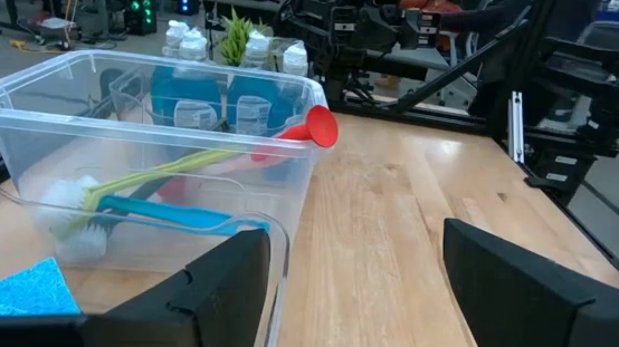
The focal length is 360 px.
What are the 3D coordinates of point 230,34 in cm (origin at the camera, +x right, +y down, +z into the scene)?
(-14.3, -25.5, 65.8)

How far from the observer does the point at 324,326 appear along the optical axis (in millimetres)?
302

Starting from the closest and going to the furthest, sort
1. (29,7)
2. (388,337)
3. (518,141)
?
(388,337), (518,141), (29,7)

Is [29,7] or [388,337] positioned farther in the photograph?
[29,7]

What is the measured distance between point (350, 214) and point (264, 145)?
9.03 inches

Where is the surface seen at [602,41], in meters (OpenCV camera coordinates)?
(1.809, -0.813, 2.150)

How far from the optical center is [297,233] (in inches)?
15.75

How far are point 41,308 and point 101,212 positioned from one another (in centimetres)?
8.2

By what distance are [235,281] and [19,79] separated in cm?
31.0

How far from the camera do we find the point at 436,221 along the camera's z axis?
0.461 metres

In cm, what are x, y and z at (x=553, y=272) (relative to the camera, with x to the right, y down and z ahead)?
(4.8, 1.9, 6.9)

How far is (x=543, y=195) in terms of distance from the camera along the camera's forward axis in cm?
56.4

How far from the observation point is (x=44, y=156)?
0.252 meters

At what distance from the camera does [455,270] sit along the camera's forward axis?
0.096 metres

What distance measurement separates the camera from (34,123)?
231mm

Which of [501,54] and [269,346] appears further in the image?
[501,54]

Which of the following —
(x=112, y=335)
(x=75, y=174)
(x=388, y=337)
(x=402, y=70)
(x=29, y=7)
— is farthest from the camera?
(x=29, y=7)

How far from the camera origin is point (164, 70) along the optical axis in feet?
1.317

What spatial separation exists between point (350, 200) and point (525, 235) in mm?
231

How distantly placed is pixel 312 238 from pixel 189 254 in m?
0.134

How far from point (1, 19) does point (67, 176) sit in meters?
5.414

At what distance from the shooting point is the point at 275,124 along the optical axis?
449mm

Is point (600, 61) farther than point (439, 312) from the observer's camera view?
Yes
